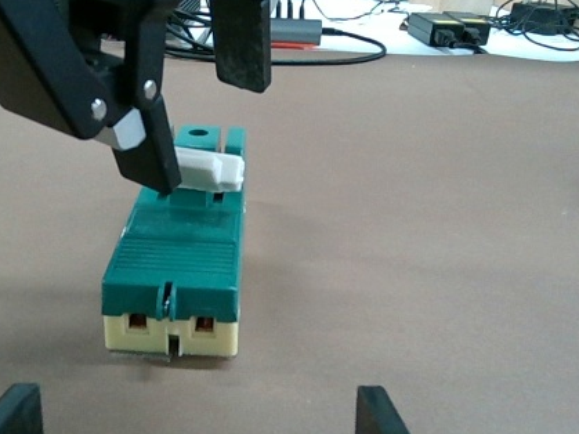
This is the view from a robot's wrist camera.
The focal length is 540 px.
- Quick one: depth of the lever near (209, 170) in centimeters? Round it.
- about 19 cm
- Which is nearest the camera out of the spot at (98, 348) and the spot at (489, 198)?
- the spot at (98, 348)
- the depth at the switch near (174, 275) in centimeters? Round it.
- about 17 cm
